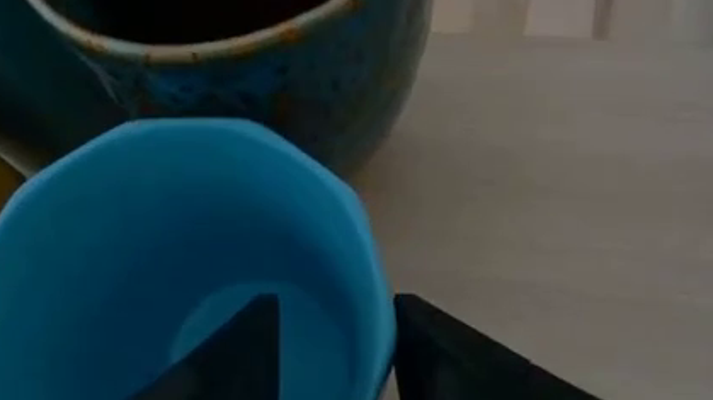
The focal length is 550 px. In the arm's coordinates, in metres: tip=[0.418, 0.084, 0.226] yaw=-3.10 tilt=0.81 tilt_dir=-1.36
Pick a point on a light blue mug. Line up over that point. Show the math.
Light blue mug: at (186, 217)
Spot straight below the gripper: (359, 363)
Offset right in the picture ≈ -0.039 m
Offset up in the picture ≈ 0.030 m
Picture right, in the arm's axes = (cos(yaw), sin(yaw)) = (cos(-3.10), sin(-3.10)) = (-0.999, -0.042)
Picture up, in the arm's axes = (-sin(yaw), cos(yaw)) = (0.042, -0.999)
Move = offset right · picture right + offset up · picture up = -0.039 · (-0.999, -0.042) + 0.030 · (0.042, -0.999) = (0.040, -0.028) m
Goal = tip + move = (0.418, 0.084) + (0.040, -0.028) = (0.458, 0.056) m
Length of the move = √(0.040² + (-0.028)²) = 0.049 m
Lined up before the move (within 0.02 m)? 0.049 ≥ 0.02, so no
